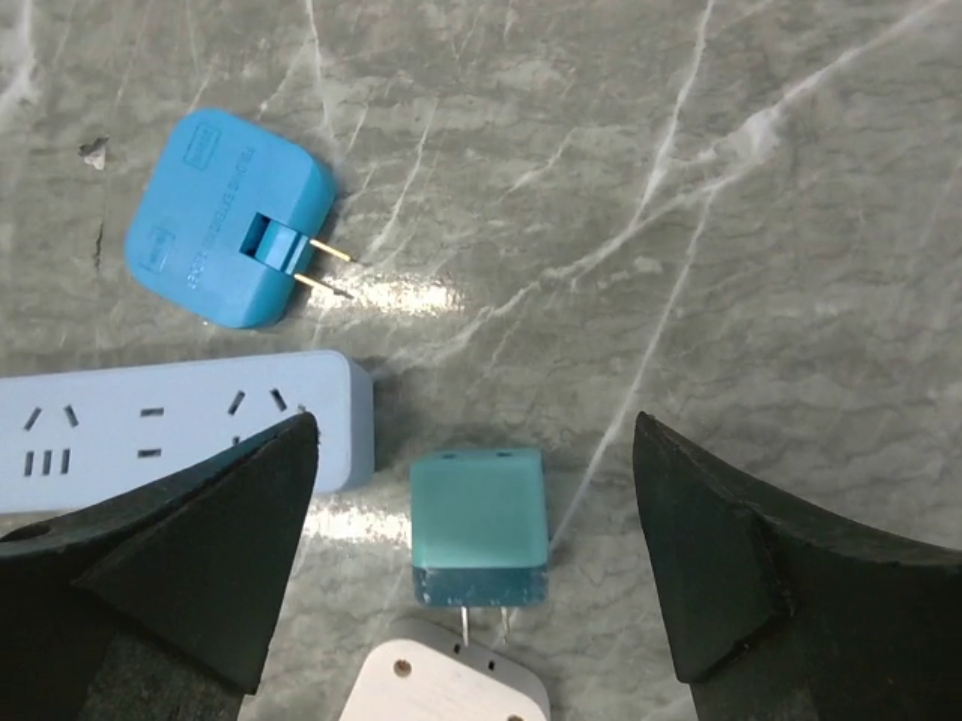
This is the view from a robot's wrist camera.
Two claims: the white adapter at [423, 675] is to the left of the blue adapter at [235, 206], or the white adapter at [423, 675] is to the right of the blue adapter at [235, 206], from the camera's view. Which direction appears in the false claim: left or right?
Left.
If this photo were printed on thin paper and held up to a light, would the blue adapter at [235, 206] look to the left or right of the teal plug when seen from the front?
Left.
Rotating the picture 90 degrees counterclockwise, which would sit farther right, the white adapter at [423, 675] or the blue adapter at [235, 206]?
The white adapter.
